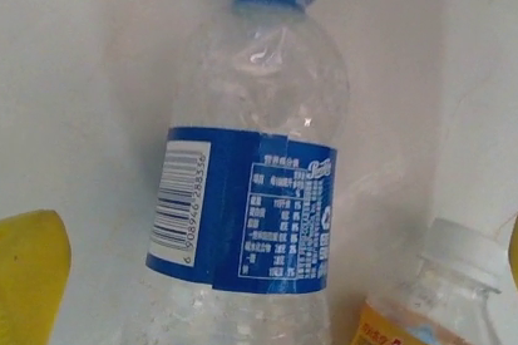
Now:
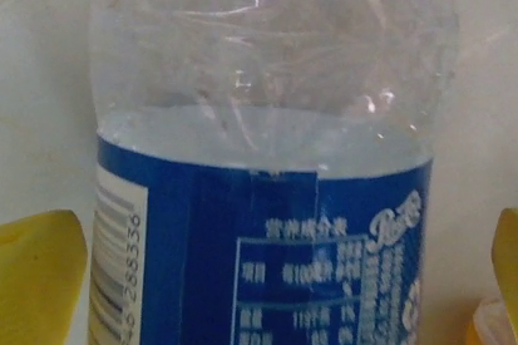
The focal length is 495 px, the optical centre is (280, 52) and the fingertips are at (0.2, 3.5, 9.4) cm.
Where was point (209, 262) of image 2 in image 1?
[240, 172]
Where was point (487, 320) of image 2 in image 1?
[373, 297]
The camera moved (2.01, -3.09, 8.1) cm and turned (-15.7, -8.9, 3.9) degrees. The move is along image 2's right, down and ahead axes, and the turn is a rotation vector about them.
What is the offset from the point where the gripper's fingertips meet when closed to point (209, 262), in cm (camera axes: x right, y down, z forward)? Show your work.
Same point in image 1: (240, 172)
Lens distortion: small
With the camera's turn undone = (240, 172) rotated by (15.7, 8.9, -3.9) degrees = (321, 34)
Disparity in y = 34 − 262 = -228 px
Pixels from centre = 34 − 52 = -18 px
Depth = (focal length × move down − pixels from centre × move ahead) ÷ disparity = (495 × (-3.09) − (-18) × 8.1) ÷ (-228) = (-1529.55 − (-145.8)) ÷ (-228) = -1383.75 ÷ (-228) = 6.1 cm
Right of the camera = (x − centre x) × depth ÷ focal length = (209 − 280) × 6.1 ÷ 495 = -0.9 cm
Down from the camera = (y − centre y) × depth ÷ focal length = (262 − 52) × 6.1 ÷ 495 = 2.6 cm
Offset = (right, down, depth) − fingertips = (-0.9, 2.6, 6.1) − (0.2, 3.5, 9.4) = (-1.1, -0.9, -3.3) cm
Would the fingertips close on that exact spot? no
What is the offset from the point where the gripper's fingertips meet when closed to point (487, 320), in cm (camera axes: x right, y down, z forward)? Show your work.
Same point in image 1: (373, 297)
Lens distortion: small
With the camera's turn undone = (373, 297) rotated by (15.7, 8.9, -3.9) degrees = (455, 143)
Disparity in y = 143 − 320 = -177 px
Pixels from centre = 143 − 52 = 91 px
Depth = (focal length × move down − pixels from centre × move ahead) ÷ disparity = (495 × (-3.09) − 91 × 8.1) ÷ (-177) = (-1529.55 − 737.1) ÷ (-177) = -2266.65 ÷ (-177) = 12.8 cm
Right of the camera = (x − centre x) × depth ÷ focal length = (487 − 280) × 12.8 ÷ 495 = 5.4 cm
Down from the camera = (y − centre y) × depth ÷ focal length = (320 − 52) × 12.8 ÷ 495 = 6.9 cm
Offset = (right, down, depth) − fingertips = (5.4, 6.9, 12.8) − (0.2, 3.5, 9.4) = (5.2, 3.4, 3.4) cm
Would the fingertips close on that exact spot? no
